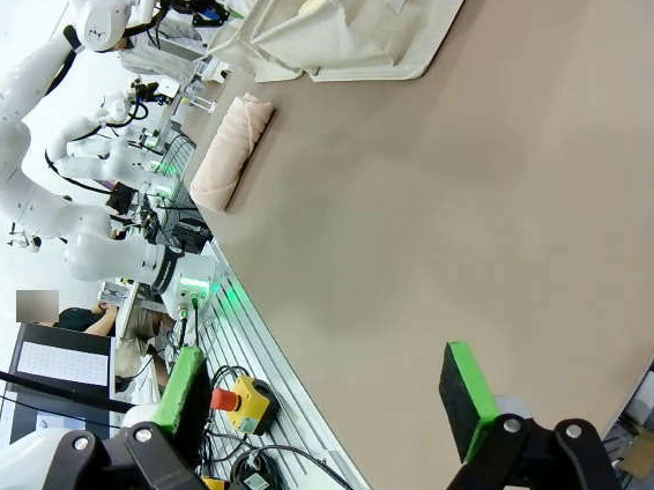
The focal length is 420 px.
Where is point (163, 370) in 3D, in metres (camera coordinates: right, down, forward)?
(-0.531, 0.404, 1.245)

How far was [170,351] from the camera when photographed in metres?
1.148

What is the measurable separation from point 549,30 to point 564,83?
2.51 inches

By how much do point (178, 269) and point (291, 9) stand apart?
2.338ft

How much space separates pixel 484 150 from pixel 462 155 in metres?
0.022

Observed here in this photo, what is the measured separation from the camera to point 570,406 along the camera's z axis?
19.2cm

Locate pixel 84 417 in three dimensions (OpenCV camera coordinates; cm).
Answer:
(-70.8, 50.0, 100.5)

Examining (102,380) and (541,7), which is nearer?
(541,7)

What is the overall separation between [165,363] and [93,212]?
541 mm

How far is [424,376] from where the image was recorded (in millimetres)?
283

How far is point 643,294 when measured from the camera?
0.178 metres

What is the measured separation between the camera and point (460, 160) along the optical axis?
12.75 inches

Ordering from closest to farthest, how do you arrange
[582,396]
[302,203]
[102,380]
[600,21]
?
[582,396]
[600,21]
[302,203]
[102,380]

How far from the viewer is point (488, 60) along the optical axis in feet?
1.081

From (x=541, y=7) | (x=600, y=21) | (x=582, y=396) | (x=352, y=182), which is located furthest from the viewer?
(x=352, y=182)

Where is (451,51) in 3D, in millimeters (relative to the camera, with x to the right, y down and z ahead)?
(124, -194, 376)

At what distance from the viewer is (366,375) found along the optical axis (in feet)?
1.081

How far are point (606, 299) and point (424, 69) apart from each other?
297mm

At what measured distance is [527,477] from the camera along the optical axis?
0.302 ft

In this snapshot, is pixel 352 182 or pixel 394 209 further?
pixel 352 182

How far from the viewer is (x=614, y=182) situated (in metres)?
0.210

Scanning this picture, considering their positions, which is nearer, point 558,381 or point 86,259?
point 558,381

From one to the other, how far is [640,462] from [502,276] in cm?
19.9
